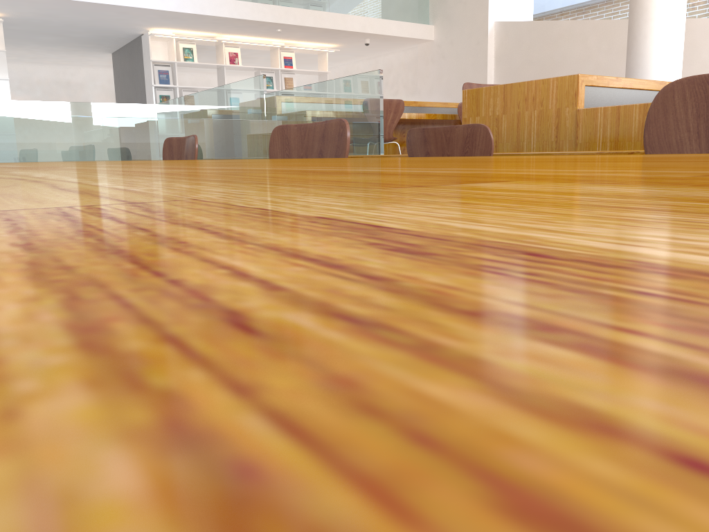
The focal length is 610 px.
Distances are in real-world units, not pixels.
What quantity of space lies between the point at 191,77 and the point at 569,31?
8.06 meters

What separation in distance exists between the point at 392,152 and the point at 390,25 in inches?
163

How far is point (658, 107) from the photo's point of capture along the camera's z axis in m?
0.73

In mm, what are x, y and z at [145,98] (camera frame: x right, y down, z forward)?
(-3007, -2409, 8845)

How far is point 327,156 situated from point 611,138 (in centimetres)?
175

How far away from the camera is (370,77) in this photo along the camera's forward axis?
3781 mm

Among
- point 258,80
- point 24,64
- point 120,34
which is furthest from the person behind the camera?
point 24,64

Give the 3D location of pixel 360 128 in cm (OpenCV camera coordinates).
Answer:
(4, -82, 366)

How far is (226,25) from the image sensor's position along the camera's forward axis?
8163 mm

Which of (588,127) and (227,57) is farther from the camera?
(227,57)

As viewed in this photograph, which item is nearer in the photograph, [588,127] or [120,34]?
[588,127]

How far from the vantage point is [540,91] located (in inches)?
117

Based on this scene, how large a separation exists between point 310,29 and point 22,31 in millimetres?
3886

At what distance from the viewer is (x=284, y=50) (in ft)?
31.6

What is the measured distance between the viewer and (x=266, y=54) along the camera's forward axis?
34.6 ft

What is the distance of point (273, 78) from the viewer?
9527mm

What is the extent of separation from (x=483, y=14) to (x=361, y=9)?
1.74 m

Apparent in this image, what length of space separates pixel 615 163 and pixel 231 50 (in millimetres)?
9636

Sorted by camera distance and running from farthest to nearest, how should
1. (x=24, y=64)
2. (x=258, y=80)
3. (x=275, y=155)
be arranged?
1. (x=24, y=64)
2. (x=258, y=80)
3. (x=275, y=155)

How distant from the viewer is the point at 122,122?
2813mm

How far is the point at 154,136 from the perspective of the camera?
2.91 m

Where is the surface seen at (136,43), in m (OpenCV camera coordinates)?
(-3.18, -3.23, 8.93)

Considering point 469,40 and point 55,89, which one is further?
point 55,89
